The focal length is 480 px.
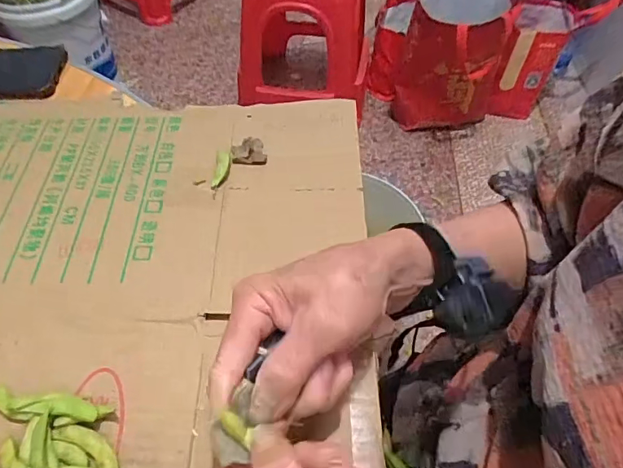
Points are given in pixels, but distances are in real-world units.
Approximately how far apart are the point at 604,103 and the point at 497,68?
1.050m

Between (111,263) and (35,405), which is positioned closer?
(35,405)

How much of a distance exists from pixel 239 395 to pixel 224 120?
28.4 centimetres

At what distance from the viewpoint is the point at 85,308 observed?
1.106 ft

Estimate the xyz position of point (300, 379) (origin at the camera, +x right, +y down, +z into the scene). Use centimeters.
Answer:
(-0.6, 7.3, 23.9)

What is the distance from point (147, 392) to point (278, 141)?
0.241m

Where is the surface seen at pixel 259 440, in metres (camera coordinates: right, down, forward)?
(-0.024, 0.093, 0.213)

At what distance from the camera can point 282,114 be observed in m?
0.457

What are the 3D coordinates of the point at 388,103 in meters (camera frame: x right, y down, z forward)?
(0.235, -0.405, 1.499)

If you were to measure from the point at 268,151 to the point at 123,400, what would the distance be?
23.7 cm

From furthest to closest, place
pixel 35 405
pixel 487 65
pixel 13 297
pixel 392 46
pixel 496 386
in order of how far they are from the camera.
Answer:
pixel 392 46 → pixel 487 65 → pixel 496 386 → pixel 13 297 → pixel 35 405

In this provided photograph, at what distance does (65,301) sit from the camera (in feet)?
1.113

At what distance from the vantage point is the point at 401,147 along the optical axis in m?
1.416

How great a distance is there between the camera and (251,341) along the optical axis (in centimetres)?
25.0

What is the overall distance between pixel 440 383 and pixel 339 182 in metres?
0.205

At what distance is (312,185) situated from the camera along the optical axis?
0.402 m

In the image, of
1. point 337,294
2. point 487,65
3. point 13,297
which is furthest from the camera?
point 487,65

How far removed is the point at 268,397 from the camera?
23.8cm

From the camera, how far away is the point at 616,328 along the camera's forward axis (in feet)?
0.864

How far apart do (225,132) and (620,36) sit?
145.5cm

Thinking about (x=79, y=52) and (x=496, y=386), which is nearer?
(x=496, y=386)

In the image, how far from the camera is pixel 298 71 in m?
1.728

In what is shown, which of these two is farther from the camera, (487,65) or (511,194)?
(487,65)
